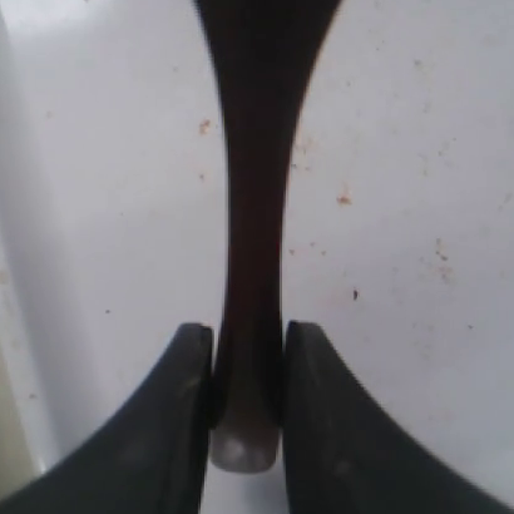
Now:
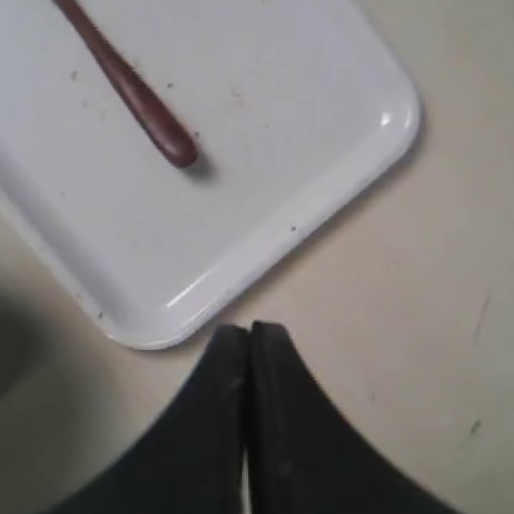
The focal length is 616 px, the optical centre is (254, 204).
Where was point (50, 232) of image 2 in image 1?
[56, 362]
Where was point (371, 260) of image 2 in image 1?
out of view
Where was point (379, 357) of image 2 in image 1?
out of view
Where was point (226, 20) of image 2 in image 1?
[468, 134]
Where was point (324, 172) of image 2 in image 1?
out of view
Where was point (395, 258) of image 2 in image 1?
out of view
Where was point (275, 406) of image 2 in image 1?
on the gripper
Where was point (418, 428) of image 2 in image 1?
out of view
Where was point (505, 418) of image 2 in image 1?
out of view
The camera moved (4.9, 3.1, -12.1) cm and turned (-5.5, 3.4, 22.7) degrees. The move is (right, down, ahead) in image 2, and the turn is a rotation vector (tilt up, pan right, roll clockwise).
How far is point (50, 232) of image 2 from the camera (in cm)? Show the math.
Same point in image 1: (56, 362)
Lens distortion: small
Corrected for the turn = (56, 362) rotated by (5.5, -3.4, -22.7) degrees = (86, 374)
Parallax in y = 374 - 232 = 142 px
Pixels from centre = 374 - 204 = 170 px
Depth = (focal length * move down - pixels from centre * move ahead) / parallax = (616 * 3.1 - 170 * (-12.1)) / 142 = (1909.6 - (-2057)) / 142 = 3966.6 / 142 = 27.9 cm
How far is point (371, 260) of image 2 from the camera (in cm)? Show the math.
Same point in image 1: out of view, so can't triangulate
Depth ≈ 31.2 cm
